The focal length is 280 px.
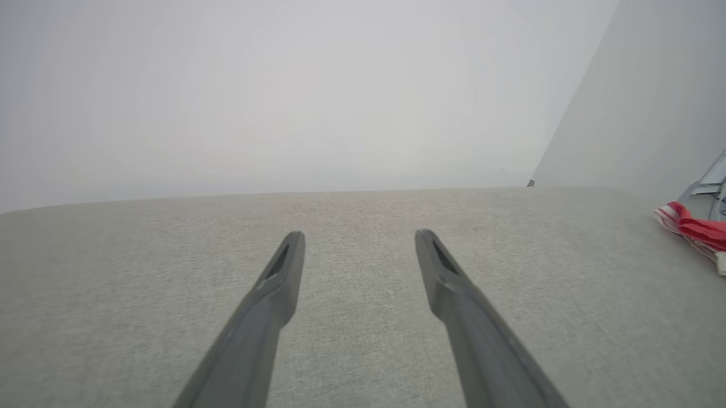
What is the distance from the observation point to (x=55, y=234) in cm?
23.9

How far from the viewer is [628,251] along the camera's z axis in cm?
30.2

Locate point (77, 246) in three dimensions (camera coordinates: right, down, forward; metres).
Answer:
(-0.243, 0.045, 0.229)

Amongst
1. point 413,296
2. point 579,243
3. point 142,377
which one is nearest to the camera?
point 142,377

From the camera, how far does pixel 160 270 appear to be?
8.48 inches

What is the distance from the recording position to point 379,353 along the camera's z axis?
0.18 metres

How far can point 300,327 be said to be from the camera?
186 mm

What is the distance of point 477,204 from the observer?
1.126 ft

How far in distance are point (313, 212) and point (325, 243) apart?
5.0 centimetres

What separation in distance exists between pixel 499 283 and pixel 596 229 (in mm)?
205

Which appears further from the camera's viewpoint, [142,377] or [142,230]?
[142,230]

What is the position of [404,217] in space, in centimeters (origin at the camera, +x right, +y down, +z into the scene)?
(5.0, 2.6, 30.0)

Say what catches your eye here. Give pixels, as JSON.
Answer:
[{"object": "garment", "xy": [694, 229]}]

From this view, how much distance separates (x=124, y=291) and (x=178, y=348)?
71 mm

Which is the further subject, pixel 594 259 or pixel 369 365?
pixel 594 259

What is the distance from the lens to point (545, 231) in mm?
309

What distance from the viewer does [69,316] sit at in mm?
177
